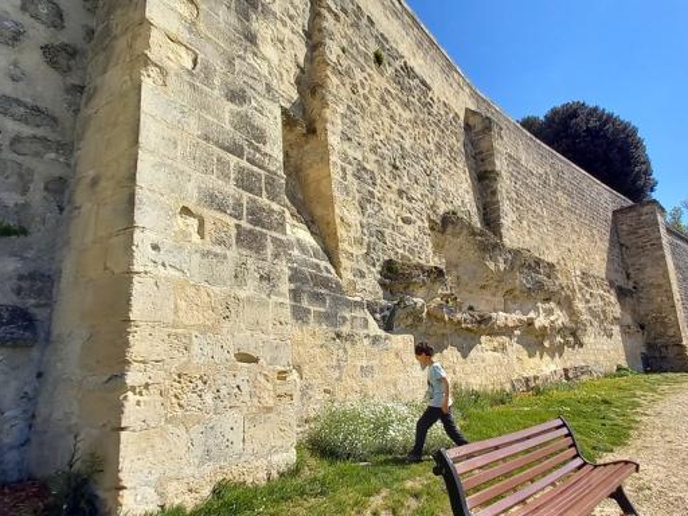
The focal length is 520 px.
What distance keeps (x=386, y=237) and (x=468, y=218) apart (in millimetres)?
3098

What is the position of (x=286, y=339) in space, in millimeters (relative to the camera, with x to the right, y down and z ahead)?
(-371, 549, 3580)

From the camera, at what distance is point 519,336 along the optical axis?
30.3 feet

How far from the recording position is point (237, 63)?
3.94 metres

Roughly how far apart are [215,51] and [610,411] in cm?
677

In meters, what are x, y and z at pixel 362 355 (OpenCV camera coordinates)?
(0.20, 0.97, 5.21)

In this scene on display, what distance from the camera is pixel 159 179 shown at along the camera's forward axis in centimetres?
310

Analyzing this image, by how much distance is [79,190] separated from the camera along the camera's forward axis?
11.0 ft

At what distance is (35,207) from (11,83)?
799 millimetres

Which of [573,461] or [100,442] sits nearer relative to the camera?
[100,442]

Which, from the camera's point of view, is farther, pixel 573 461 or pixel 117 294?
pixel 573 461

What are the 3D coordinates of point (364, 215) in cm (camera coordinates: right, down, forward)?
(29, -54, 663)

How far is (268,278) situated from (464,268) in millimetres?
5682

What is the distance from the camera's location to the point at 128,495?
255 cm

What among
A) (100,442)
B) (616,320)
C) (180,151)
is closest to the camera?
(100,442)

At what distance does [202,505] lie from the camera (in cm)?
278

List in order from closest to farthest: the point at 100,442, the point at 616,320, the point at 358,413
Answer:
the point at 100,442
the point at 358,413
the point at 616,320

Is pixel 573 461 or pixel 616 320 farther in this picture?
pixel 616 320

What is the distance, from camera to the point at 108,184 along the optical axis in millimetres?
3147

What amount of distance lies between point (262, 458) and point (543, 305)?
27.7 ft

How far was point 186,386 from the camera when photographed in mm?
2909

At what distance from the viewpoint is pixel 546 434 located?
3430mm

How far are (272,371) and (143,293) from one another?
0.98 meters
